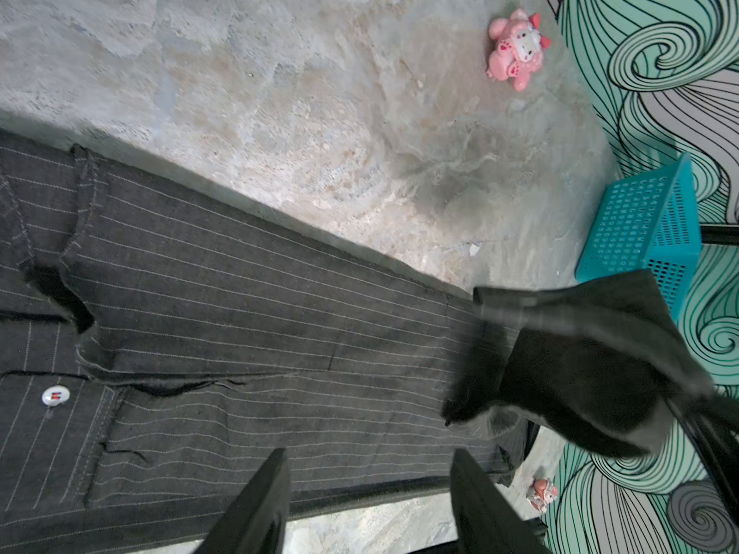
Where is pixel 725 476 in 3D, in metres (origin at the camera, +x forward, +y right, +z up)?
(0.181, 0.211, -0.110)

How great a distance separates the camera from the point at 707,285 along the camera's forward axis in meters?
0.69

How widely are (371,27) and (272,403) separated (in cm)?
31.3

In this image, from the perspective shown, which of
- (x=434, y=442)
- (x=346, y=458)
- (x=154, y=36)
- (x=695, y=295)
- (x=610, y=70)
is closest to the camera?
(x=154, y=36)

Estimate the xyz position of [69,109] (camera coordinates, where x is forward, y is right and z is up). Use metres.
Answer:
(0.175, -0.168, 0.088)

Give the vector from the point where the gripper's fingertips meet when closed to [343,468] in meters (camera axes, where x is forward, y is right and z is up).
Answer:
(0.231, -0.027, -0.137)

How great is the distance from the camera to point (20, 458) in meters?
0.17

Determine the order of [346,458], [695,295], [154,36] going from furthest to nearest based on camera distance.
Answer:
[695,295], [346,458], [154,36]

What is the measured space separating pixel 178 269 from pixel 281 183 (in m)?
0.10

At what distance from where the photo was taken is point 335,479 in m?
0.32

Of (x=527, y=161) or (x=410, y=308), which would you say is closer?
(x=410, y=308)

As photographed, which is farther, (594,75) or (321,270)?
(594,75)

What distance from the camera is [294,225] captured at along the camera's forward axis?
263 mm

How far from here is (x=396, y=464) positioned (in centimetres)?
37.1

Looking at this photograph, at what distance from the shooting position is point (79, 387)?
187 mm

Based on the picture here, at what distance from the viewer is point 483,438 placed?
1.526ft

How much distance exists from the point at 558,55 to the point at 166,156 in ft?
1.68

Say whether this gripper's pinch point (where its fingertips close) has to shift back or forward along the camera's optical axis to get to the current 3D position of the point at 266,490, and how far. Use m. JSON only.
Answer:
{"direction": "back", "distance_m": 0.020}

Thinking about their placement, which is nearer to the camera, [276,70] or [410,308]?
[276,70]

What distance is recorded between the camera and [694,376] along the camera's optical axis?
187 millimetres

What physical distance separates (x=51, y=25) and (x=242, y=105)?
9.6cm

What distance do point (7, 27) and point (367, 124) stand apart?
0.22 metres

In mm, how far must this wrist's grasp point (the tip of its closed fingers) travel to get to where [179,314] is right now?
179

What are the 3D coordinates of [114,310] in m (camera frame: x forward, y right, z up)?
(0.191, -0.157, -0.019)

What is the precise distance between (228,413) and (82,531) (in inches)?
4.05

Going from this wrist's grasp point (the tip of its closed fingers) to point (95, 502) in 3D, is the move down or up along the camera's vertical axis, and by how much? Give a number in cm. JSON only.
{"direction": "down", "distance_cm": 8.3}

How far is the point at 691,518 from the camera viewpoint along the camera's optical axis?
598 millimetres
